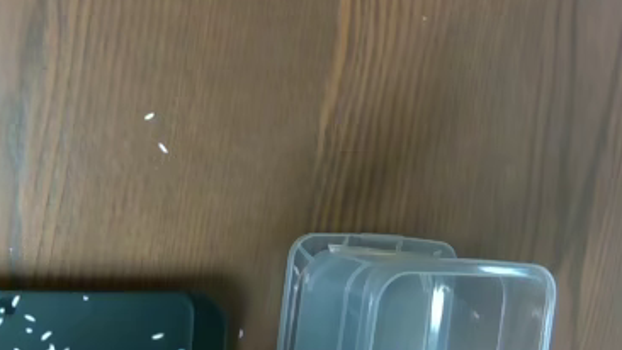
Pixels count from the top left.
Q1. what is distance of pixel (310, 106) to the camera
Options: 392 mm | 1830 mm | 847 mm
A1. 392 mm

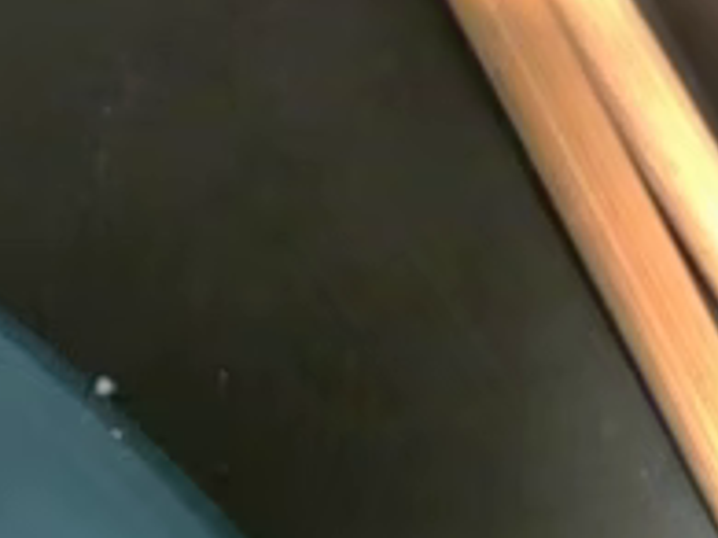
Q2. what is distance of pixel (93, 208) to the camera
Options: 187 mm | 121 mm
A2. 121 mm

